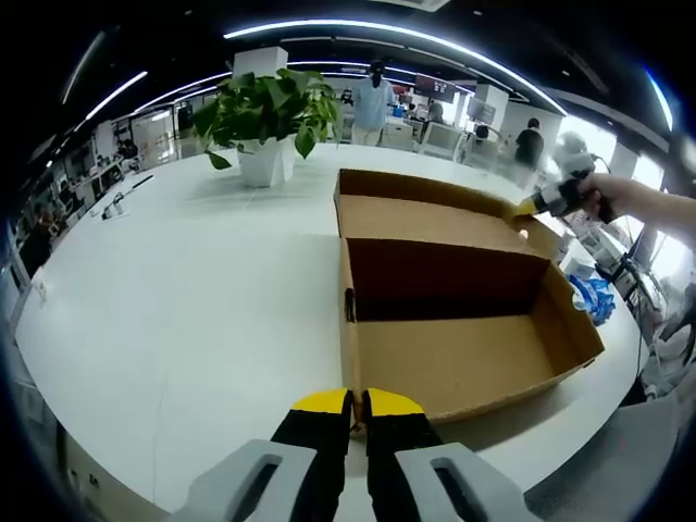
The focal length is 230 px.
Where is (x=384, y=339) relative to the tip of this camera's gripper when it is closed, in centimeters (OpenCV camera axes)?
(2.8, 0.6, 9.9)

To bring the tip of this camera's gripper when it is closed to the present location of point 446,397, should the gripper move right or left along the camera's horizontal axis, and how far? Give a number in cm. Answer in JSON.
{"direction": "right", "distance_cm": 8.3}

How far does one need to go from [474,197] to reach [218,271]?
407mm

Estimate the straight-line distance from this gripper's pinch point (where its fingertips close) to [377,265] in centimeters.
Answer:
11.6

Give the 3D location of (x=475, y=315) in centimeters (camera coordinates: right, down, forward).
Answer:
(14.5, 4.0, 25.7)

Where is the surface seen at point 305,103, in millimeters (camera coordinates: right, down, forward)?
(-115, -383, 369)

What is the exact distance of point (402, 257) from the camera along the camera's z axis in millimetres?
213

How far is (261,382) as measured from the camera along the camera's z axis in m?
0.19

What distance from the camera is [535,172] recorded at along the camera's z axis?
8.462 ft

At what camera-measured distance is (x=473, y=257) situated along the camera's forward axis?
0.732 feet

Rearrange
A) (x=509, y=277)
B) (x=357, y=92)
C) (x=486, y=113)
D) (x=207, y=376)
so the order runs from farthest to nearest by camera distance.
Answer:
(x=486, y=113) > (x=357, y=92) > (x=509, y=277) > (x=207, y=376)

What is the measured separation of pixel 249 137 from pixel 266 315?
1.205 feet

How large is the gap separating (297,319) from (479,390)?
0.21m

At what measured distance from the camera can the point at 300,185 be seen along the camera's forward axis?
1.649 ft

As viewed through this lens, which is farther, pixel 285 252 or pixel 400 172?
pixel 400 172

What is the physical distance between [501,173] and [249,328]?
3654mm

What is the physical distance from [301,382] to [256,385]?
0.146ft

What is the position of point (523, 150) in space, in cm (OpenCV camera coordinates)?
(232.5, -187.6, 219.6)

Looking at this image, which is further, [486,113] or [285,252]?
[486,113]

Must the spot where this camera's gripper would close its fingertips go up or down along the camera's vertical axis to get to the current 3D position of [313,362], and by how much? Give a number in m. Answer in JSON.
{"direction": "down", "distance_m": 0.026}

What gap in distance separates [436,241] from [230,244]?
304mm

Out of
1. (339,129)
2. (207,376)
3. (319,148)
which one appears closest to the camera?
(207,376)

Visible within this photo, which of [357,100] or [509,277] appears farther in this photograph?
[357,100]

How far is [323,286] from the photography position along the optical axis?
0.28m

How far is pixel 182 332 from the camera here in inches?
8.10

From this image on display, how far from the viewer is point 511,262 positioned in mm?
231

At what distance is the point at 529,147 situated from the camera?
210.3cm
